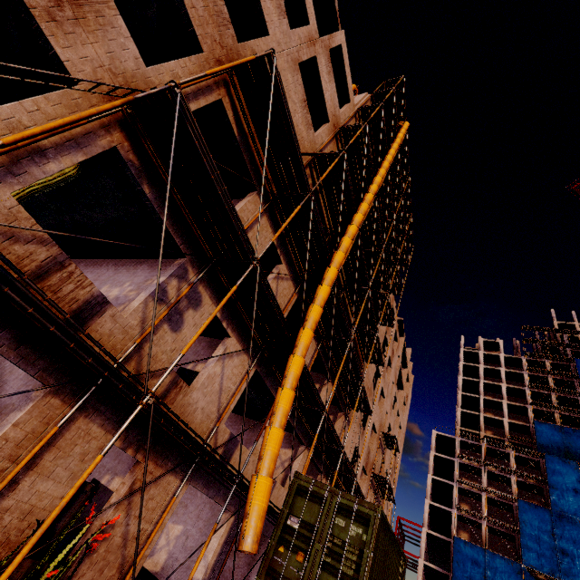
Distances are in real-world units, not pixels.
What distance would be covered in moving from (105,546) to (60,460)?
8.31ft

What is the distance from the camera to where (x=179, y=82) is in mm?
5312

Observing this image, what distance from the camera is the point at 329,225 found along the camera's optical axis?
607 inches

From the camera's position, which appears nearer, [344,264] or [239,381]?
[239,381]

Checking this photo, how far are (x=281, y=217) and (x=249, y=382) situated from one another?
7.67 meters

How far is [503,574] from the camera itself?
3894 cm

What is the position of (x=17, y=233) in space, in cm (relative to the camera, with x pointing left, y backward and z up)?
(454, -484, 94)

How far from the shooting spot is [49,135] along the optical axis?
16.1 ft

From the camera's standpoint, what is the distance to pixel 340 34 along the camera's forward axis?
52.1 ft

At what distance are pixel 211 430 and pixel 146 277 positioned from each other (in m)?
5.11

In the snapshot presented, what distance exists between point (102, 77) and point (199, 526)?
58.3 ft

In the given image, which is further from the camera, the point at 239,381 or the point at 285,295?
the point at 285,295

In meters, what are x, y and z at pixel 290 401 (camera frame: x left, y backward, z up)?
(-0.01, -7.20, -2.76)

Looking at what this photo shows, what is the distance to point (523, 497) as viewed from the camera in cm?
4822

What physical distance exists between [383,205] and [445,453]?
60.7m

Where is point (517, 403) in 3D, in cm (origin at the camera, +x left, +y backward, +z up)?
(-4619, -5900, -2314)

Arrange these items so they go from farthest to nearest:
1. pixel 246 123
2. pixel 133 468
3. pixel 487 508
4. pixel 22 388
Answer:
pixel 487 508, pixel 246 123, pixel 133 468, pixel 22 388

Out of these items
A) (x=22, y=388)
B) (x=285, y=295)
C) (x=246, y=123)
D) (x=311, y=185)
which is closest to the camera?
(x=22, y=388)

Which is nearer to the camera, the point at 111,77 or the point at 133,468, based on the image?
the point at 111,77

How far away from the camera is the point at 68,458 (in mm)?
5664

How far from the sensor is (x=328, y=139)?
15.3m

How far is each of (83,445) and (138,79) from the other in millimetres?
7893

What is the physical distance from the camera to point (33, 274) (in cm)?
505
